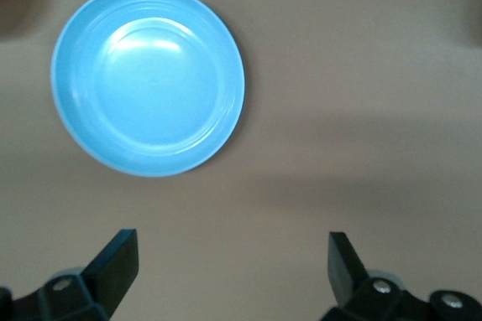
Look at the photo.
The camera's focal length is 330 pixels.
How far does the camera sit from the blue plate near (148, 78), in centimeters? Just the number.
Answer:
35.3
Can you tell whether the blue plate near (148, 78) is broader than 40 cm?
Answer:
Nope
